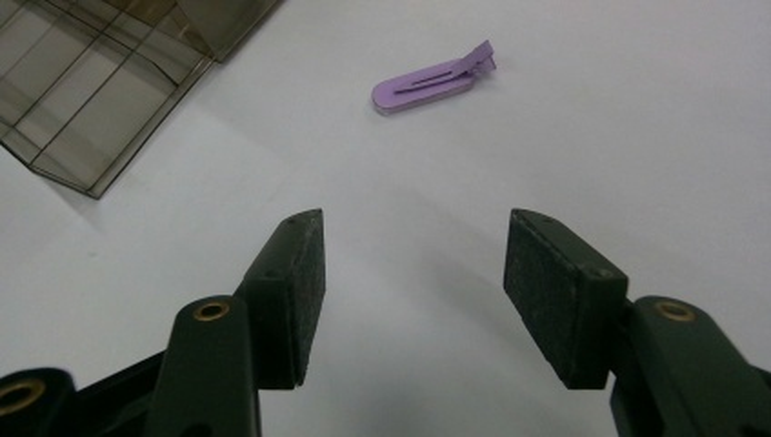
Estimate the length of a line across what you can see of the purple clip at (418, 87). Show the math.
Physical span ≈ 5.0 cm
Endpoints: (377, 104), (492, 59)
Span in the image = √((492 − 377)² + (104 − 59)²) = 123 px
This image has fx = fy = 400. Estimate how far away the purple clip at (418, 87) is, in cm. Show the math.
Depth = focal length × physical span ÷ span in the image = 400 × 5.0 ÷ 123 = 16.3 cm
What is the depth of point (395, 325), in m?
0.138
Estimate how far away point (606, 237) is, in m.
0.137
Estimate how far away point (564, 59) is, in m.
0.167
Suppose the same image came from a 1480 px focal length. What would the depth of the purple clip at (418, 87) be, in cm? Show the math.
Depth = focal length × physical span ÷ span in the image = 1480 × 5.0 ÷ 123 = 60.2 cm
